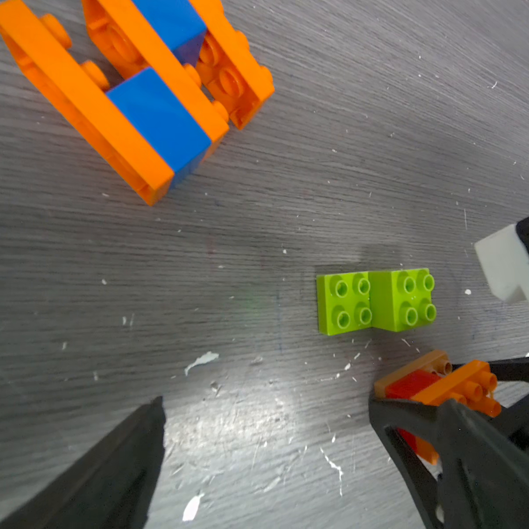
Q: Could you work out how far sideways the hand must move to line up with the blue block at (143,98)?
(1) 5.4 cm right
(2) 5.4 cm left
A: 2
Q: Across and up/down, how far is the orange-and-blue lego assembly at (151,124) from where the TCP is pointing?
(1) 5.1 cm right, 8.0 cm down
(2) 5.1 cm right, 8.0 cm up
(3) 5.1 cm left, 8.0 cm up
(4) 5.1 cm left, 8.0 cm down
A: 3
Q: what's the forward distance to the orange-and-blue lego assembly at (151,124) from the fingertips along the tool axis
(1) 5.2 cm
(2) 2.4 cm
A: 1
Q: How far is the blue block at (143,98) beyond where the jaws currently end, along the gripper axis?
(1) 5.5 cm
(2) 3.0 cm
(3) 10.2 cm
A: 1
